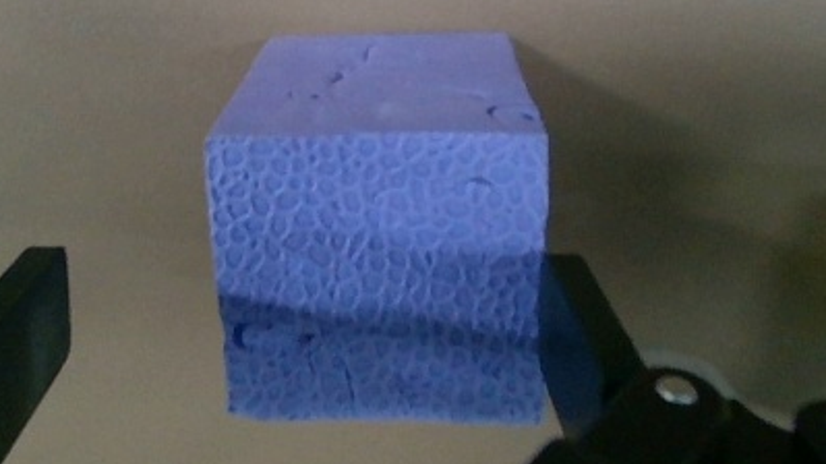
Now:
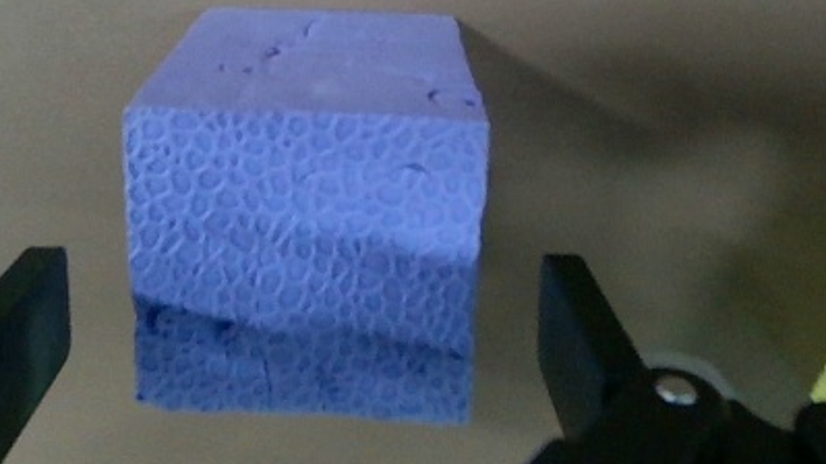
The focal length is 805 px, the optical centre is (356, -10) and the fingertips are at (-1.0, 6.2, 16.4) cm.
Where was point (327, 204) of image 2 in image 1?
[397, 219]
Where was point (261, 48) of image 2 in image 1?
[325, 74]
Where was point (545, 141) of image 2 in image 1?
[602, 147]
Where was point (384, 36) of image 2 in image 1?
[440, 56]
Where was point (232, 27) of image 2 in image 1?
[296, 55]
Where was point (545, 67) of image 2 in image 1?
[595, 76]
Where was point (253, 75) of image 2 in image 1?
[321, 100]
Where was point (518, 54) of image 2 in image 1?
[570, 66]
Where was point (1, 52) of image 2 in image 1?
[81, 89]
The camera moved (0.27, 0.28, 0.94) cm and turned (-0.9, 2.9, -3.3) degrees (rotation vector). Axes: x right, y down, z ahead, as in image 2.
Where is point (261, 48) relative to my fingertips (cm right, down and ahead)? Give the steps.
In image 1: (325, 74)
Lens distortion: small
Without the rotation = (325, 74) rotated by (0.9, -2.9, 3.3) degrees = (280, 58)
Shift in x = 280 - 261 = 19 px
Pixels from centre = 280 - 356 = -76 px
Depth = (focal length * move right - pixels from centre * move ahead) / shift = (805 * 0.27 - (-76) * 0.94) / 19 = (217.35 - (-71.44)) / 19 = 288.79 / 19 = 15.2 cm
Right of the camera = (x - centre x) * depth / focal length = (261 - 356) * 15.2 / 805 = -1.8 cm
Down from the camera = (y - centre y) * depth / focal length = (48 - (-10)) * 15.2 / 805 = 1.1 cm
From the fingertips = (right, down, depth) - fingertips = (-1.8, 1.1, 15.2) - (-1.0, 6.2, 16.4) = (-0.8, -5.1, -1.2) cm
Between the fingers? no
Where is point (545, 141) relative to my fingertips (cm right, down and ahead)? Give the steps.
In image 1: (602, 147)
Lens distortion: small
Without the rotation = (602, 147) rotated by (0.9, -2.9, 3.3) degrees = (549, 144)
Shift in x = 549 - 545 = 4 px, too small to triangulate
Depth by eye ≈ 19.2 cm
Right of the camera = (x - centre x) * depth / focal length = (545 - 356) * 19.2 / 805 = 4.5 cm
Down from the camera = (y - centre y) * depth / focal length = (141 - (-10)) * 19.2 / 805 = 3.6 cm
From the fingertips = (right, down, depth) - fingertips = (4.5, 3.6, 19.2) - (-1.0, 6.2, 16.4) = (5.5, -2.6, 2.8) cm
Between the fingers? no
